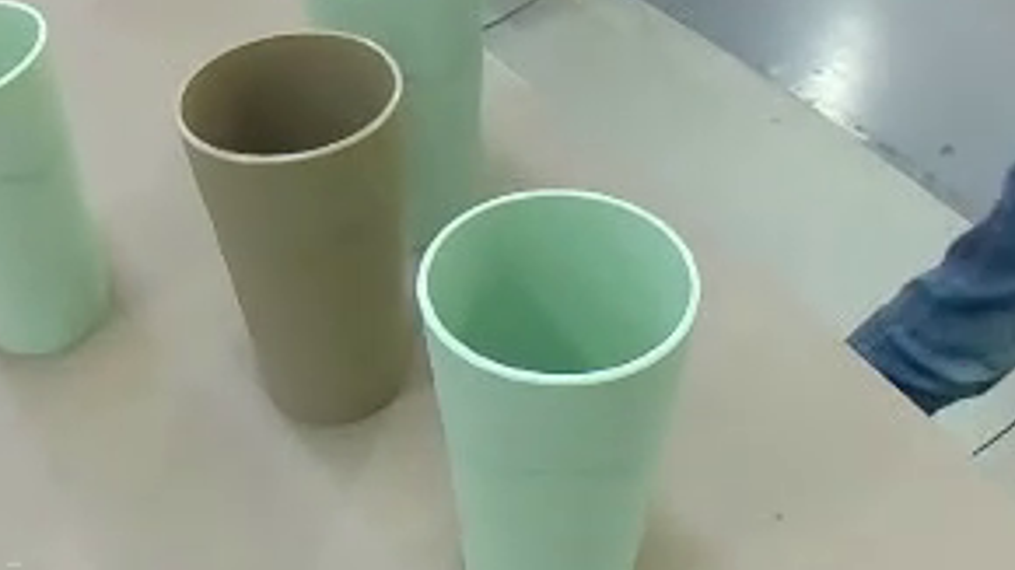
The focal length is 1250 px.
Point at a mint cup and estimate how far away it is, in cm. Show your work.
Location: (558, 298)
Edges: (434, 385), (663, 436)
Size in pixels = √((663 − 434)² + (436 − 385)²) = 235 px
Actual size ≈ 7.4 cm
Distance = focal length × actual size ÷ size in pixels = 1250 × 7.4 ÷ 235 = 39.4 cm
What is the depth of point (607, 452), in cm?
38.6
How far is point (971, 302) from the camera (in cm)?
98.9
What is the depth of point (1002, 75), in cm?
207.9
